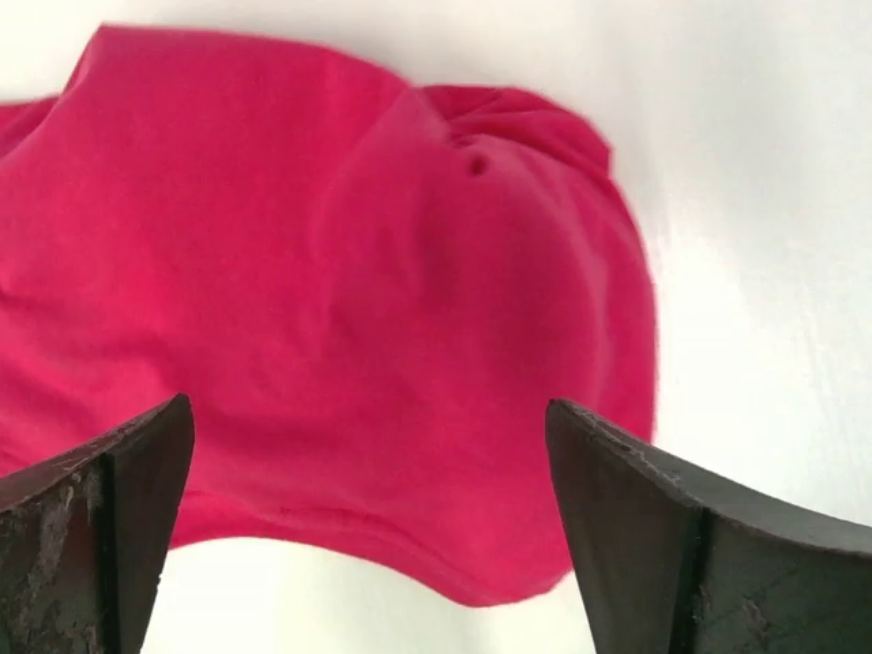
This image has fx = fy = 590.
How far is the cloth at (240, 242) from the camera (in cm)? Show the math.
Physical span ~ 24.6 cm
Edge pixels: (191, 541), (274, 39)
Span in pixels = sqrt((274 - 191)**2 + (541 - 39)**2) = 509 px
Distance = focal length * physical span / span in pixels = 590 * 24.6 / 509 = 28.5 cm
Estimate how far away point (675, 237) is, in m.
0.241
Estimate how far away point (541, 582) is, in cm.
26.5
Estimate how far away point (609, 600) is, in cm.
10.8
